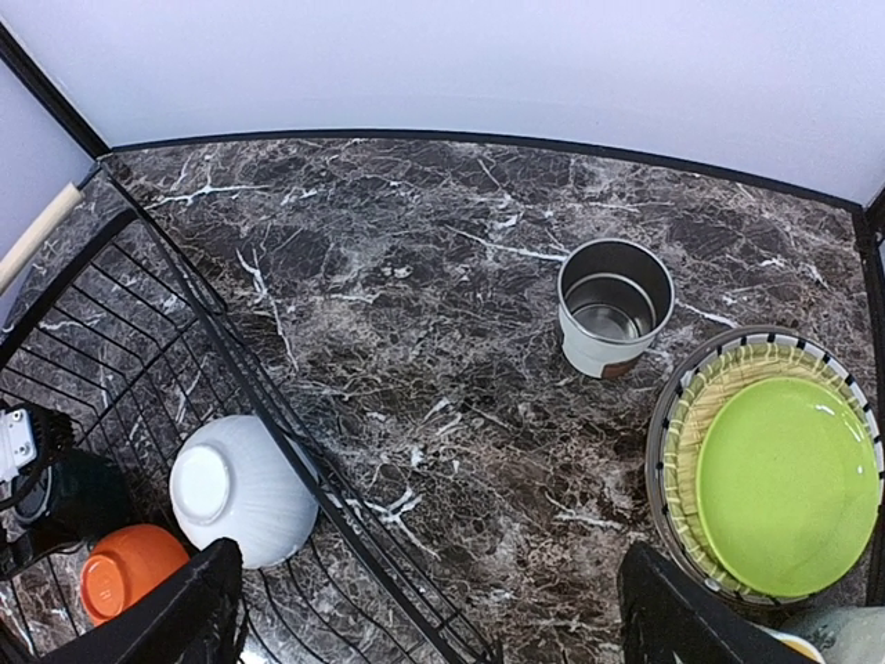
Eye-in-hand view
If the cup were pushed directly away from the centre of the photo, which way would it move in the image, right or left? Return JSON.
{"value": "left"}

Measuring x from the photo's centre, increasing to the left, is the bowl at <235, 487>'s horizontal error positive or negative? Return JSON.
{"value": "positive"}

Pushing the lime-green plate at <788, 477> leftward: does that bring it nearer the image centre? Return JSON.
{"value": "yes"}

